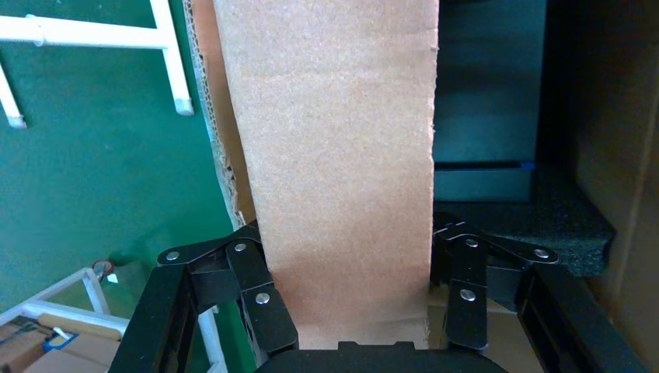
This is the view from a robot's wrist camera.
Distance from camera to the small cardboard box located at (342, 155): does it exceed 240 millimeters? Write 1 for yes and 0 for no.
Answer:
0
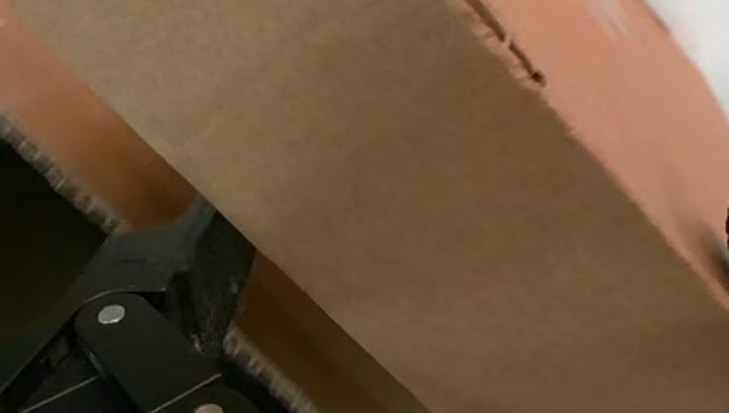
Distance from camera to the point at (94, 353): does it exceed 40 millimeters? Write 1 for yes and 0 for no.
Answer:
1
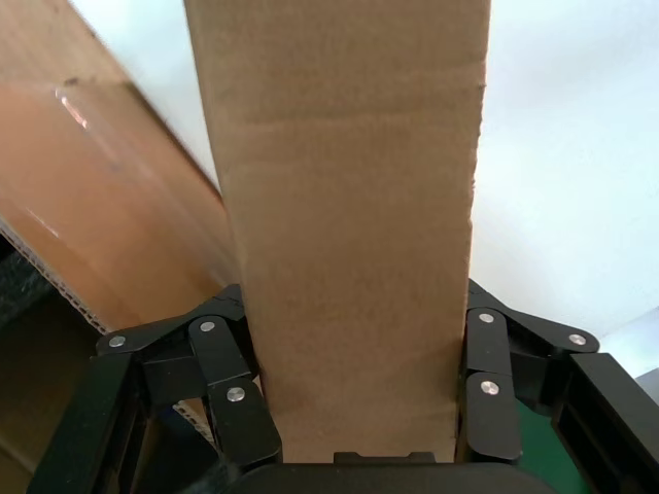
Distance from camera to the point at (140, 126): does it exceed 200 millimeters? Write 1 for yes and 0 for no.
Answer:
1
